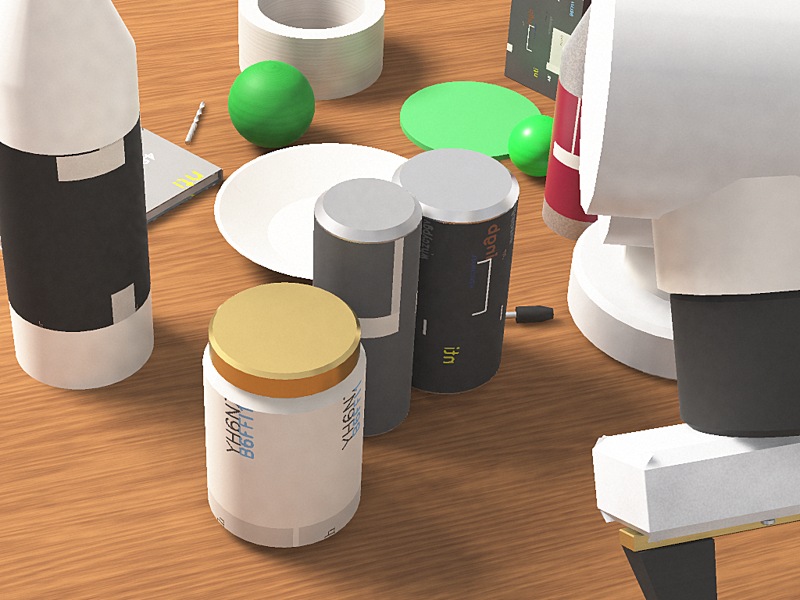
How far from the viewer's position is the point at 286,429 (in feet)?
2.402

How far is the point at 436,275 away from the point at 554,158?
18.8 cm

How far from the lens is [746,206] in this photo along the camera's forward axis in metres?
0.533

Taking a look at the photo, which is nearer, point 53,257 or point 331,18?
point 53,257

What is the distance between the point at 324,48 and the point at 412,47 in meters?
0.108

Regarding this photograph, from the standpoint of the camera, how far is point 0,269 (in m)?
0.952

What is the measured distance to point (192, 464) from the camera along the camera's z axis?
2.724ft

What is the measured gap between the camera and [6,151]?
786mm

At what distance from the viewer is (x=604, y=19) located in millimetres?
549

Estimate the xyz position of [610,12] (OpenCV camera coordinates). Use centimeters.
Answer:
(6.9, -9.4, 52.9)

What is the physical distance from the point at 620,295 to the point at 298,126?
259 mm

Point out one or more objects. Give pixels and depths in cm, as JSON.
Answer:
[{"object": "coaster", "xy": [465, 117], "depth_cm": 110.1}, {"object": "jar", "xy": [284, 414], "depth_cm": 72.6}]

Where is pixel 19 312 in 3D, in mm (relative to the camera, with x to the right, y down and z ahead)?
(-200, 6, 853)

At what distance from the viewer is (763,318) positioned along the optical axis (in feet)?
1.771

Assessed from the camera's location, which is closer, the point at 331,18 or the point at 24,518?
the point at 24,518

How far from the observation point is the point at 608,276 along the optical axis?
0.915 metres

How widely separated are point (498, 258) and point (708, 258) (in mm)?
294
